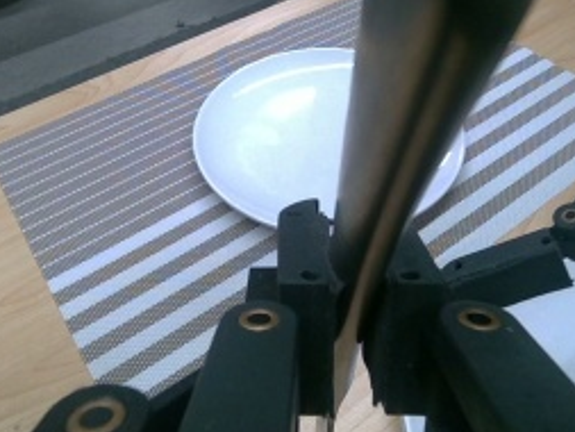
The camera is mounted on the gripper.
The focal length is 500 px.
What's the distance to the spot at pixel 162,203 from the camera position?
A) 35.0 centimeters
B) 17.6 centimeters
A)
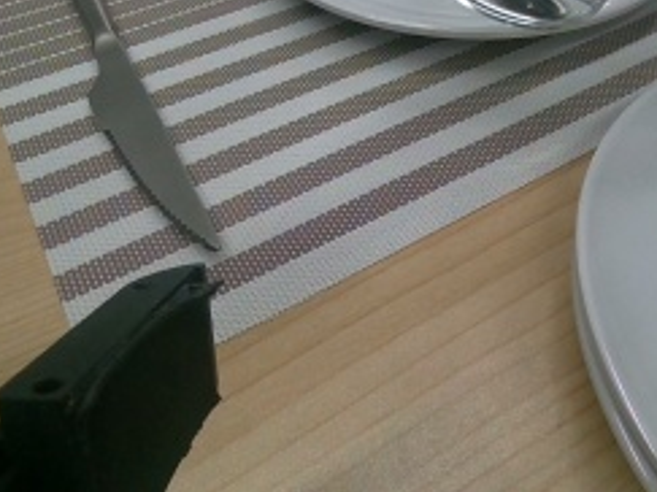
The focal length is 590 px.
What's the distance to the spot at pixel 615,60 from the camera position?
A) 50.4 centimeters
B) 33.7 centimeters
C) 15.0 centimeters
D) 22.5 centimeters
D)
